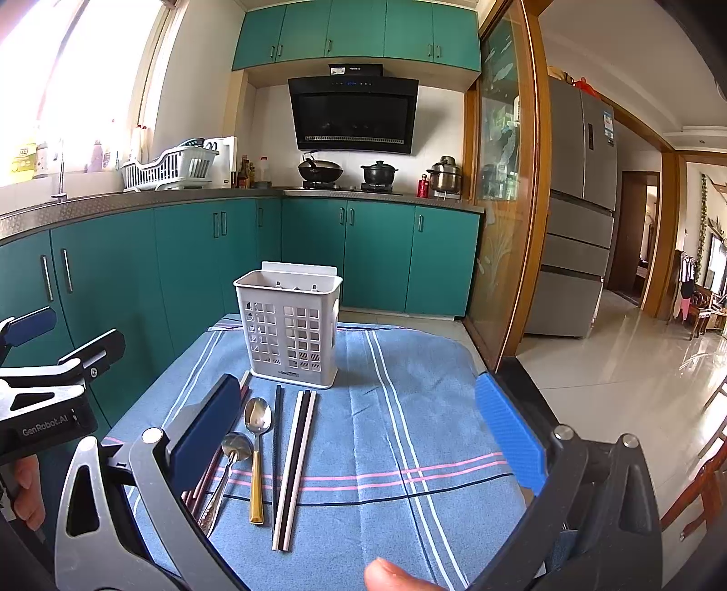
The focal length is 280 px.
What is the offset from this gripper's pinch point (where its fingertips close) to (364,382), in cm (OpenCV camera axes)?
(0.8, 10.6, 31.0)

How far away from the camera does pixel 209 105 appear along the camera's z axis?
4.600ft

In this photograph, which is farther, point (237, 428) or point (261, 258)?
point (261, 258)

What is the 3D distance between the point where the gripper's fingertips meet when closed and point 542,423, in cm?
8.4

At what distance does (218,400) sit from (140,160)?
161.9 centimetres

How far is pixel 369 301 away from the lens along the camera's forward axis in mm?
1919

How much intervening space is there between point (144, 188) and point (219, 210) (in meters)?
0.382

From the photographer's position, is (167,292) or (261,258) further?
(261,258)

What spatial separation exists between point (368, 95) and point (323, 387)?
1.992m

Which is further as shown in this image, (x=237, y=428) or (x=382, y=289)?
(x=382, y=289)

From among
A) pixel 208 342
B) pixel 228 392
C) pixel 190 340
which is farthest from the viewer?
pixel 190 340

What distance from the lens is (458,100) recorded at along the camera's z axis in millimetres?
1860

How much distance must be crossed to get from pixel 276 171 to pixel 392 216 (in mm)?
1161

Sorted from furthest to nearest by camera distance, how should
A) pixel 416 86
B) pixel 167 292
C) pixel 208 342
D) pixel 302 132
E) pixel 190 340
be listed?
1. pixel 302 132
2. pixel 416 86
3. pixel 190 340
4. pixel 167 292
5. pixel 208 342

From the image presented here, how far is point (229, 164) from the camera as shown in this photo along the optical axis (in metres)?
1.128

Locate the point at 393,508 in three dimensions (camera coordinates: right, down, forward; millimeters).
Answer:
(36, 223, 229)

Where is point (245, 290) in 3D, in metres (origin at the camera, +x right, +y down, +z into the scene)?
(-0.161, -0.007, 0.372)

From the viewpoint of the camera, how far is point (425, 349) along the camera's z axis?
52.9 centimetres

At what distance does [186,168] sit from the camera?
857mm

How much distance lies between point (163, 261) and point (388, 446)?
84.6cm

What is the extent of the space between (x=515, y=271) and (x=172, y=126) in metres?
2.042

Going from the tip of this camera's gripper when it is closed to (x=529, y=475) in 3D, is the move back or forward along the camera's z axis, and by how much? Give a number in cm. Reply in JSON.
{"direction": "back", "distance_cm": 7.0}

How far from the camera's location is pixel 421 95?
6.170ft

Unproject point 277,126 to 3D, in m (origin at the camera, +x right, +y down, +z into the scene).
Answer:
(-0.706, -1.460, 2.035)

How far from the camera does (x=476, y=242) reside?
67.88 inches

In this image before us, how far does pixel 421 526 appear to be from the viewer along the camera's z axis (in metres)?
0.205

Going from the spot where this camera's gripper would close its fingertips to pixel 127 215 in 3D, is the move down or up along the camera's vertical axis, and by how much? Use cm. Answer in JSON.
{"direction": "up", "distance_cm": 25.5}
